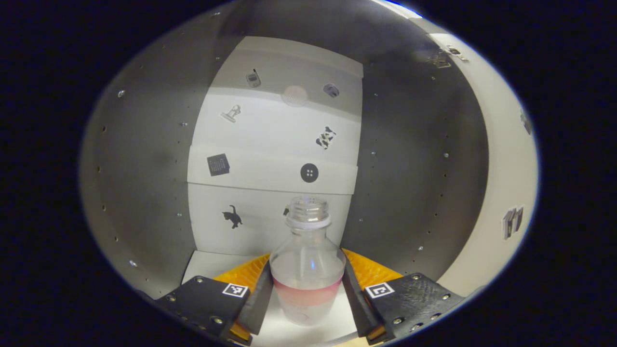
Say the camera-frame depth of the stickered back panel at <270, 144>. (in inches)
~11.3 in
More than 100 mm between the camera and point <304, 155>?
yes
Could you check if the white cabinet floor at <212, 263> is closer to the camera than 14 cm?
no
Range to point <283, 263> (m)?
~0.094 m
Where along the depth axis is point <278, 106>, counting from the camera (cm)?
~28.7 cm
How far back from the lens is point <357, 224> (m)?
~0.333 m
